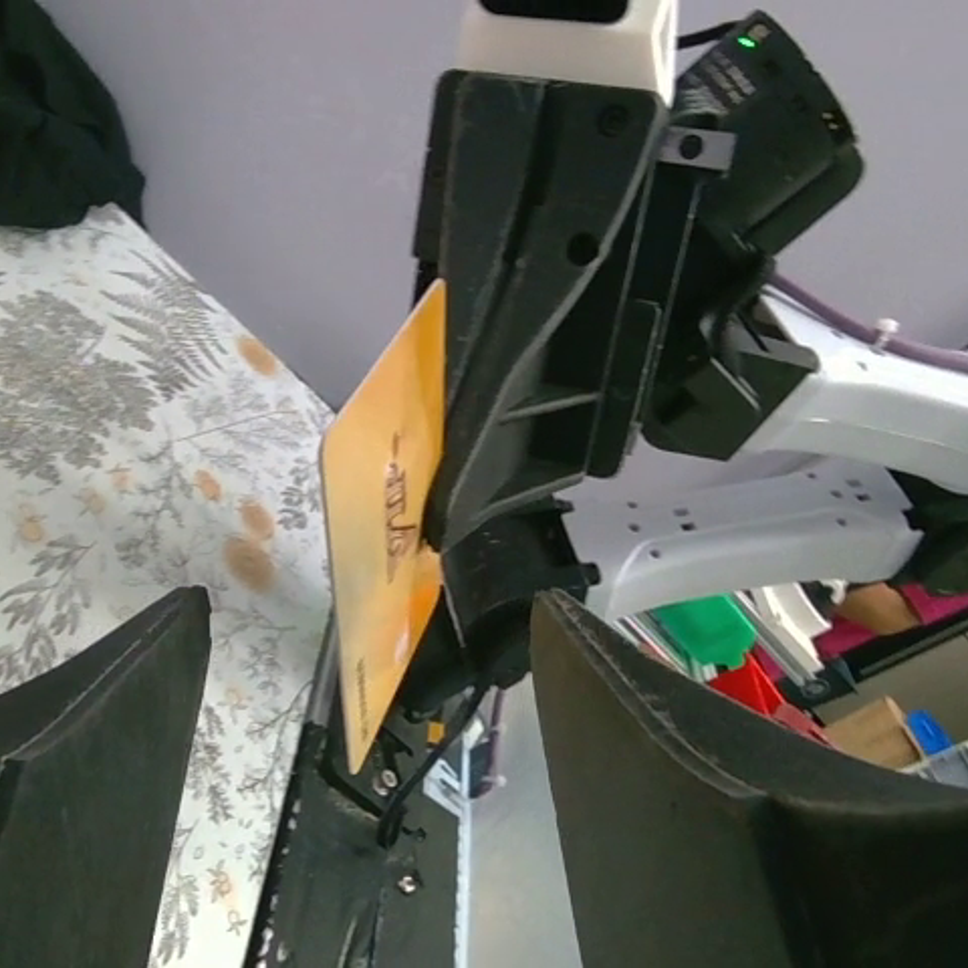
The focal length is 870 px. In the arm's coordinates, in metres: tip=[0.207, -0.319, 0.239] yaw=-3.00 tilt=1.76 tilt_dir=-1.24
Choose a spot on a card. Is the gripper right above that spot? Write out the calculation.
Card: pixel (382, 448)
Going straight down, the gripper lands at: (363, 607)
Gap right in the image: about -0.014 m, after correcting for the viewing angle (in raw pixels, the point is right of the landing spot)
Gap up in the image: about 0.014 m
Image right, in the arm's axes = (cos(yaw), sin(yaw)) = (cos(-3.00), sin(-3.00)) = (-0.990, -0.141)
Image up, in the arm's axes = (-sin(yaw), cos(yaw)) = (0.141, -0.990)
Move = gap right * image right + gap up * image up = -0.014 * (-0.990, -0.141) + 0.014 * (0.141, -0.990) = (0.016, -0.012) m
Target = tip + move = (0.207, -0.319) + (0.016, -0.012) = (0.223, -0.331) m
Distance to move = sqrt(0.016^2 + (-0.012)^2) = 0.02000 m
Lined up (within 0.02 m)? 0.02000 >= 0.02, so no
